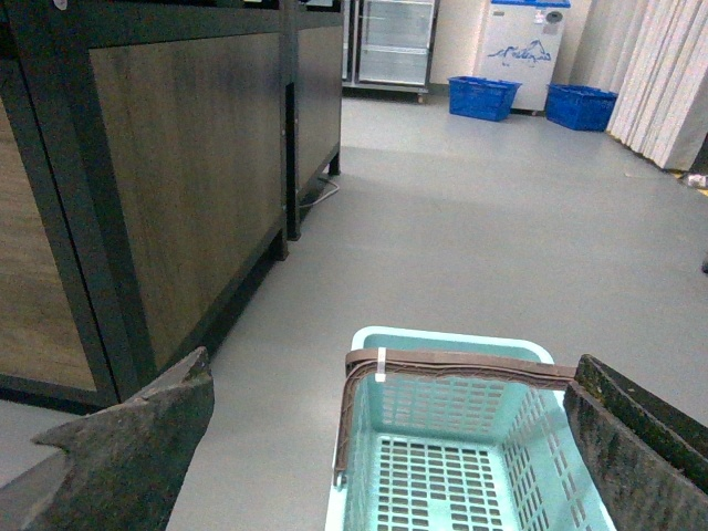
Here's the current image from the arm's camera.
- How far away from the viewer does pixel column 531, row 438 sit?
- Looks like 24.4 in.
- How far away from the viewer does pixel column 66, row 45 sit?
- Looks like 16.7 in.
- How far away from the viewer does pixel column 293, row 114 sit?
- Looks like 43.4 in.
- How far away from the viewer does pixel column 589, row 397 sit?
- Looks like 3.6 in.
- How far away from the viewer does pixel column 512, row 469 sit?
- Looks like 26.0 in.
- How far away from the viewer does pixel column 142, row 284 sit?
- Looks like 23.3 in.
